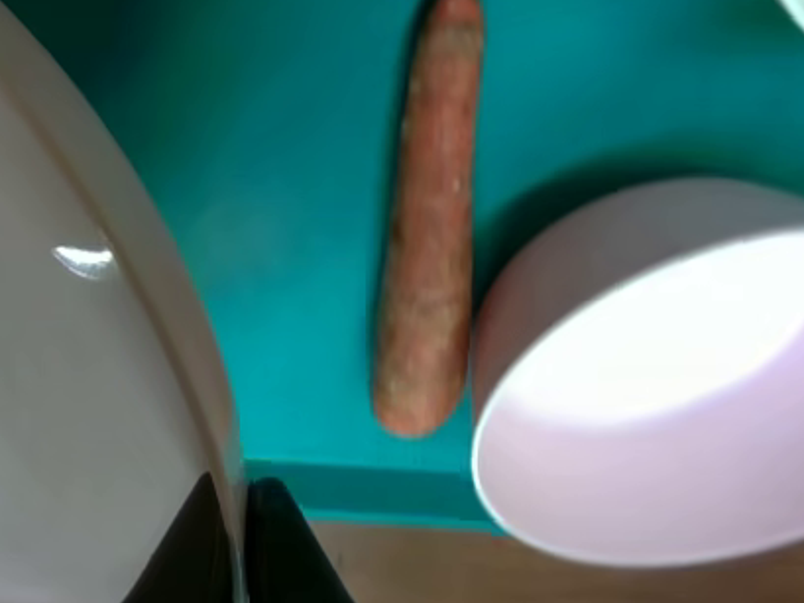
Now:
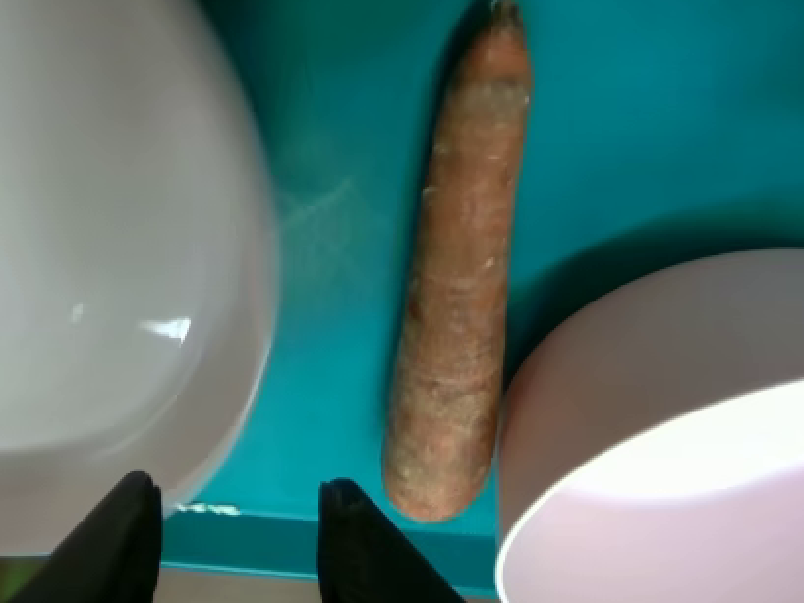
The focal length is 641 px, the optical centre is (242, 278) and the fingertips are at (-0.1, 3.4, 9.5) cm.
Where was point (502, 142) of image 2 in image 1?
[463, 77]
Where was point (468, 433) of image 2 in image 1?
[444, 342]
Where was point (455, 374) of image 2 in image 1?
[431, 287]
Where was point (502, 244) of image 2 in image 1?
[466, 169]
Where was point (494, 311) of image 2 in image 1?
[462, 230]
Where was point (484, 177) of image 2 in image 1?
[450, 108]
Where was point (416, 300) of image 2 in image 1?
[398, 224]
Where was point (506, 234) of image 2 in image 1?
[469, 161]
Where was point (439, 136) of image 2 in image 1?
[413, 77]
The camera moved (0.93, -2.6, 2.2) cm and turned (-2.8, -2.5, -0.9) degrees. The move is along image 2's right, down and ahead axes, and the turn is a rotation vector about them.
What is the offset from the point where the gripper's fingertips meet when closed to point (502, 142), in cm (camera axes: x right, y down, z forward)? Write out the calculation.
Match in image 1: (463, 77)
Lens distortion: small
Without the rotation = (463, 77) rotated by (2.8, 2.5, 0.9) degrees = (502, 42)
Shift in y = 42 - 142 = -100 px
Pixels from centre = 42 - 278 = -236 px
Depth = (focal length * move down - pixels from centre * move ahead) / shift = (641 * (-2.6) - (-236) * 2.2) / (-100) = (-1666.6 - (-519.2)) / (-100) = -1147.4 / (-100) = 11.5 cm
Right of the camera = (x - centre x) * depth / focal length = (502 - 242) * 11.5 / 641 = 4.7 cm
Down from the camera = (y - centre y) * depth / focal length = (142 - 278) * 11.5 / 641 = -2.4 cm
From the fingertips = (right, down, depth) - fingertips = (4.7, -2.4, 11.5) - (-0.1, 3.4, 9.5) = (4.8, -5.8, 2.0) cm
Between the fingers? no
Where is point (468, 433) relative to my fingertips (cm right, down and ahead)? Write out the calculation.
Match in image 1: (444, 342)
Lens distortion: small
Without the rotation = (444, 342) rotated by (2.8, 2.5, 0.9) degrees = (474, 315)
Shift in y = 315 - 433 = -118 px
Pixels from centre = 315 - 278 = 37 px
Depth = (focal length * move down - pixels from centre * move ahead) / shift = (641 * (-2.6) - 37 * 2.2) / (-118) = (-1666.6 - 81.4) / (-118) = -1748 / (-118) = 14.8 cm
Right of the camera = (x - centre x) * depth / focal length = (468 - 242) * 14.8 / 641 = 5.2 cm
Down from the camera = (y - centre y) * depth / focal length = (433 - 278) * 14.8 / 641 = 3.6 cm
From the fingertips = (right, down, depth) - fingertips = (5.2, 3.6, 14.8) - (-0.1, 3.4, 9.5) = (5.3, 0.2, 5.3) cm
Between the fingers? no
